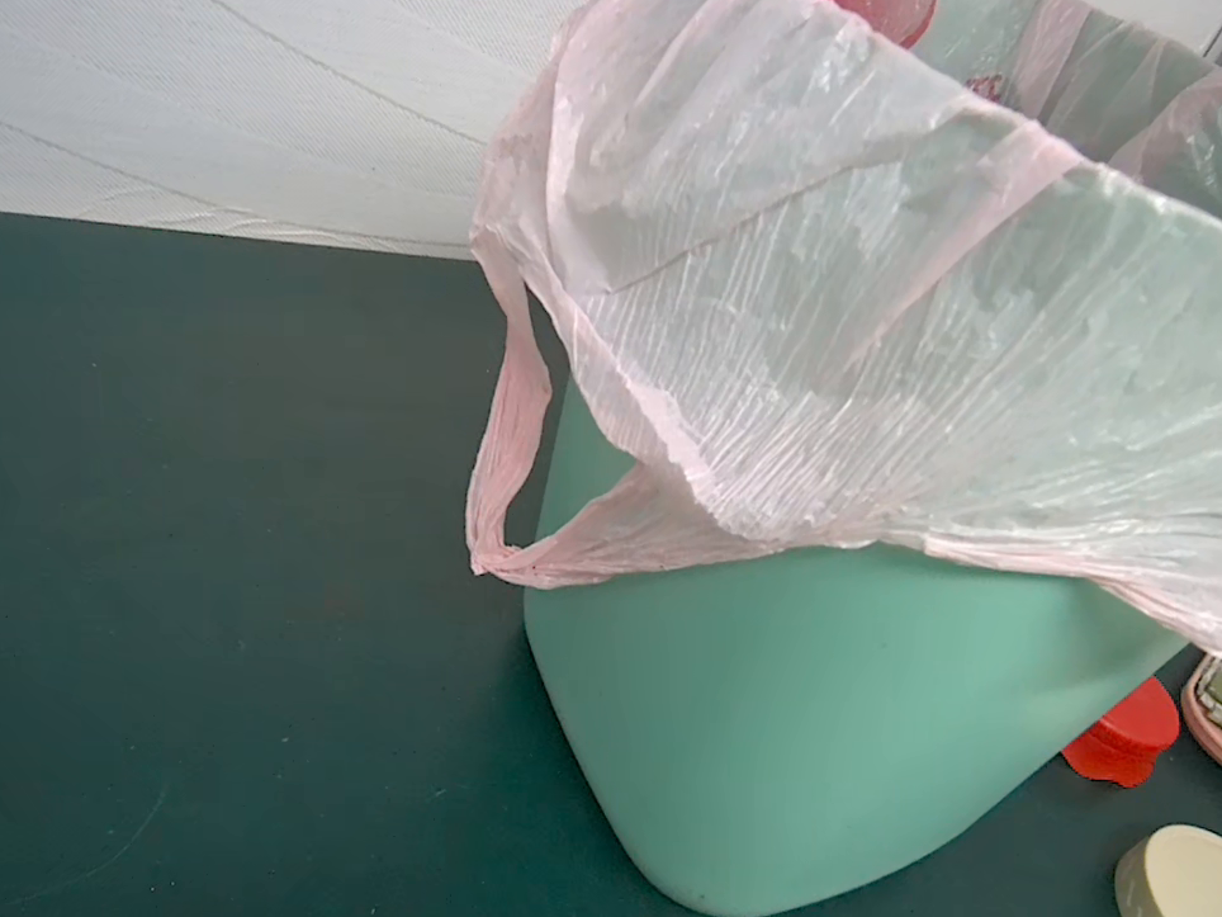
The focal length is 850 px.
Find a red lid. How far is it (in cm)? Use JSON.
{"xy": [1119, 750], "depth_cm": 41.8}
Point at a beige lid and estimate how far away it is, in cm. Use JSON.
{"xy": [1204, 908], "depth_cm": 36.6}
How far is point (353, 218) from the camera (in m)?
0.57
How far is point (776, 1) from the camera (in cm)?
17.1
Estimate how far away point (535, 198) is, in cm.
21.3
